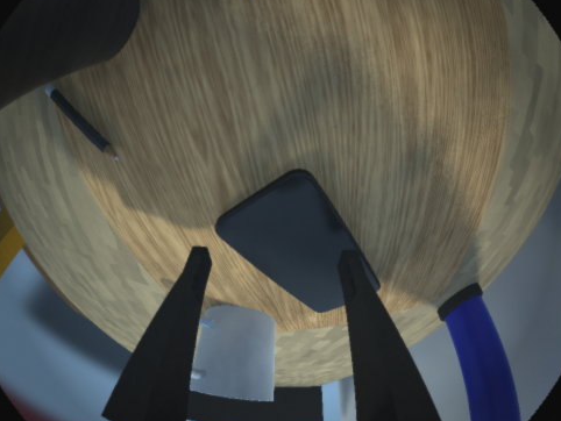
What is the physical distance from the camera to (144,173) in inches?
4.38

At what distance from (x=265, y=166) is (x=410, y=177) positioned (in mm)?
91

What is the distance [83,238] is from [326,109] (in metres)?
0.27

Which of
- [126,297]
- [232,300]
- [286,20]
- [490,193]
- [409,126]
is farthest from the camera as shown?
[126,297]

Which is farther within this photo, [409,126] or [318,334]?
[318,334]

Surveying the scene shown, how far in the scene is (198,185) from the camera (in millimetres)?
117

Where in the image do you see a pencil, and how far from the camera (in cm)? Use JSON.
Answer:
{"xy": [80, 122], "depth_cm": 7.9}

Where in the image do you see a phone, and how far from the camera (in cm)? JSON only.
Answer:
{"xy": [293, 238], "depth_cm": 13.0}

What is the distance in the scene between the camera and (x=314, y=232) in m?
0.13

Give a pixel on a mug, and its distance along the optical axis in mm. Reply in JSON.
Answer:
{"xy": [235, 354], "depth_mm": 159}

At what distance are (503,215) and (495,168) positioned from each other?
0.279ft

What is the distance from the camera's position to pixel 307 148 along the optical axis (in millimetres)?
103

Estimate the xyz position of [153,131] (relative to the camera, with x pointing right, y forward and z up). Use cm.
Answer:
(-7.3, 9.6, 4.5)

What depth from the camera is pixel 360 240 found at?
0.14 meters

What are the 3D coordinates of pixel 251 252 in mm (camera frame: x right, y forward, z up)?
(-20, 138, -29)

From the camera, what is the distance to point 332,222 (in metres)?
0.12

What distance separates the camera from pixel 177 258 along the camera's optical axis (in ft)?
0.52

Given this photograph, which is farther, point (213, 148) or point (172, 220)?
point (172, 220)

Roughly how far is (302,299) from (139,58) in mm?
217

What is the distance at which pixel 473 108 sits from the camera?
7.9 centimetres
